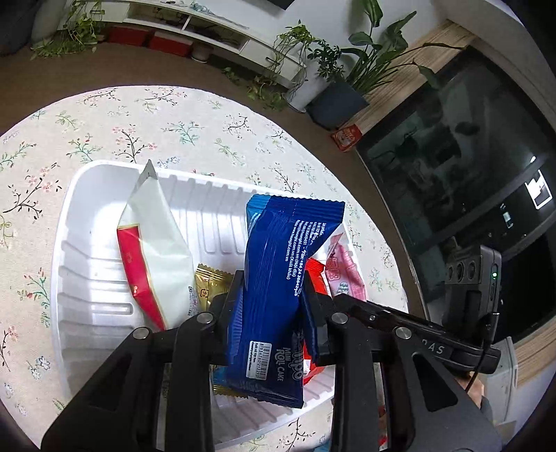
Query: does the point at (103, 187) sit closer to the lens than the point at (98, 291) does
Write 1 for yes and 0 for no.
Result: 0
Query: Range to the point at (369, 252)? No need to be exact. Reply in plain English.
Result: Estimated at 339 mm.
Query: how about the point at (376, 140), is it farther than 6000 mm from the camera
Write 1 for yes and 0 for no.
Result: 0
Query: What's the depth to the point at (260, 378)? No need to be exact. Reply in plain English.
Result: Its depth is about 83 mm.
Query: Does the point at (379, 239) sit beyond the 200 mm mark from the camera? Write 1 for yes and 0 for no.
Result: 1
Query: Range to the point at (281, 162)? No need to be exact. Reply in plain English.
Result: Roughly 309 mm from the viewpoint.
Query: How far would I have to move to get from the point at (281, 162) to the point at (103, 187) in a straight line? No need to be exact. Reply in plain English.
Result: I get 240 mm.
